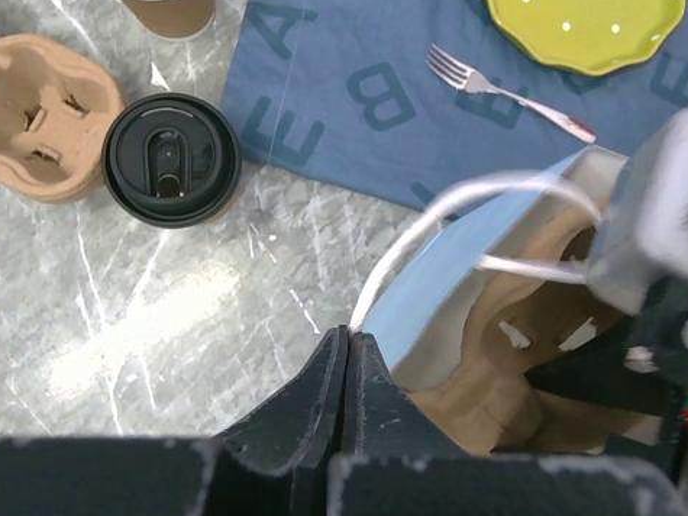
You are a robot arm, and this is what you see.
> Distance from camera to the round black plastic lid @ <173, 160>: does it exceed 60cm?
No.
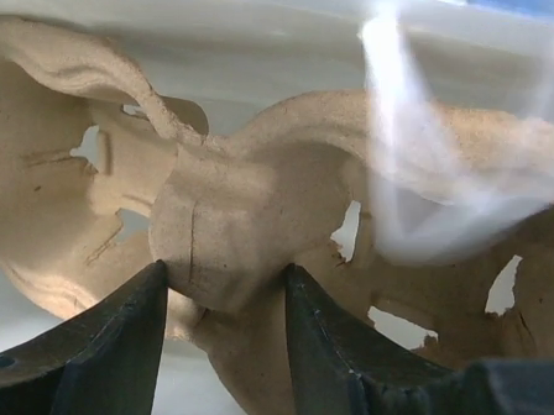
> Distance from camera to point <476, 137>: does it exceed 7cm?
Yes.
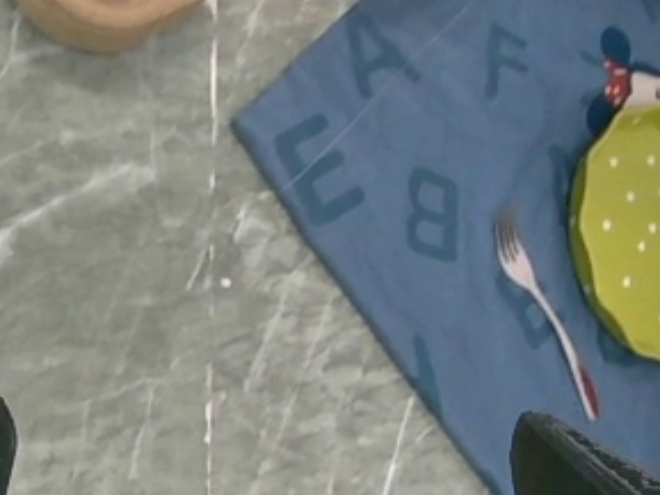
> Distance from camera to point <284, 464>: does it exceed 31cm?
Yes.
